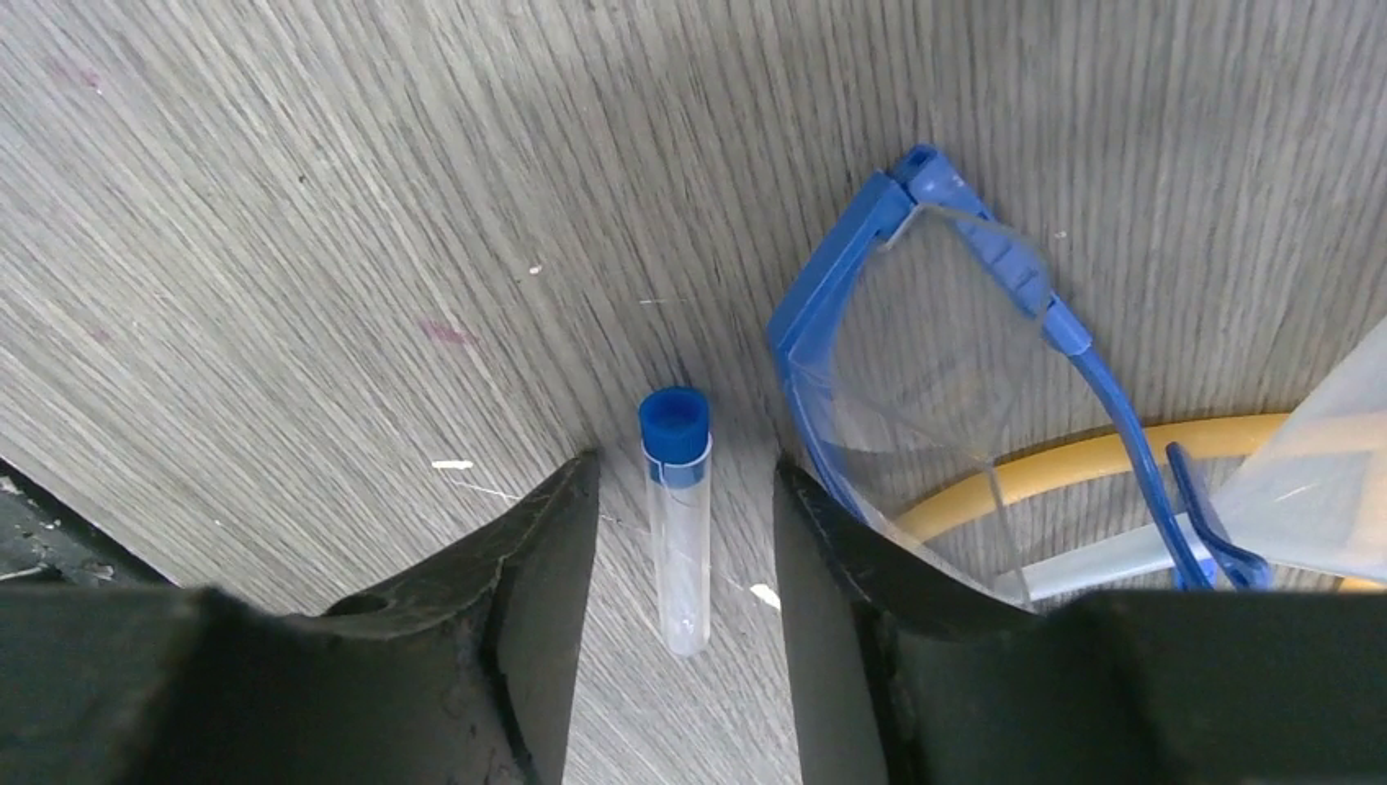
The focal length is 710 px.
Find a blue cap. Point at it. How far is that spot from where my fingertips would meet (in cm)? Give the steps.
Where the fingertips would meet: pixel (683, 475), depth: about 14.9 cm
Blue cap: pixel (676, 404), depth: about 13.1 cm
Ahead = object depth - fingertip depth = 13.1 - 14.9 = -1.8 cm
Right of the fingertips: about -0.1 cm
Down from the fingertips: about -1.5 cm
Straight-line distance = sqrt(ahead^2 + right^2 + down^2) = sqrt((-1.8)^2 + (-0.1)^2 + (-1.5)^2) = 2.3 cm
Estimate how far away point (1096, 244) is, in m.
0.11
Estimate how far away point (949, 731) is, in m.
0.05
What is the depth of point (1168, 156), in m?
0.10
